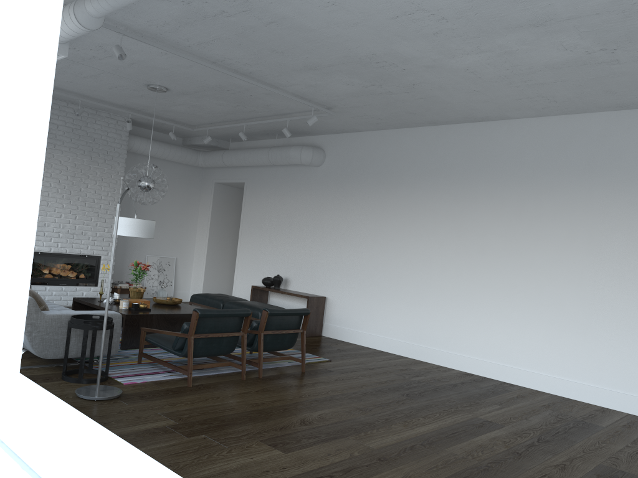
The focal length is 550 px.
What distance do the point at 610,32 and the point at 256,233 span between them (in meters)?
6.87

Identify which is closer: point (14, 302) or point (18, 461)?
point (18, 461)

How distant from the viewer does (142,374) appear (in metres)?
5.16

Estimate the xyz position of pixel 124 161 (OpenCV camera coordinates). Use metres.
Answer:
(-3.30, -1.32, 9.39)

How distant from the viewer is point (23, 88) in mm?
2633

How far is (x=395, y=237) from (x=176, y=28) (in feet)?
13.8

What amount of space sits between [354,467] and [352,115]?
5.14 meters

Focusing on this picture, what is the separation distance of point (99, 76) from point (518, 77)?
5.02 meters

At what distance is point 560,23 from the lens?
13.5 feet

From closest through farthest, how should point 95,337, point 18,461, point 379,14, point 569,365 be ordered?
point 18,461 → point 379,14 → point 95,337 → point 569,365

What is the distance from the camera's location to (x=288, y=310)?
5779 millimetres

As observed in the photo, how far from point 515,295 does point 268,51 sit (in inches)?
158

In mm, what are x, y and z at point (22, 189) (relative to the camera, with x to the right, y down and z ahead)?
(-1427, -238, 2656)

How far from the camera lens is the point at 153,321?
6342 millimetres

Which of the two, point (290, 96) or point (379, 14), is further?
point (290, 96)

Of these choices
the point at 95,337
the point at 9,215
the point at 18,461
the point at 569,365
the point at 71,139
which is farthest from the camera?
the point at 71,139

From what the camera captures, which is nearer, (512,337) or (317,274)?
(512,337)

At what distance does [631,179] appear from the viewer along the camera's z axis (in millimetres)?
5924

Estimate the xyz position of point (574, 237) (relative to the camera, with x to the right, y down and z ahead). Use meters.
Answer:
(2.90, -0.02, 6.27)

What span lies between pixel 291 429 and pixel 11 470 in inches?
76.5

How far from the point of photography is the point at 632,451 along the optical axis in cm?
446

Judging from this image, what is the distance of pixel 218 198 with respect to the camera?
11.1 m

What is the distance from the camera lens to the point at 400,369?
6.73 metres
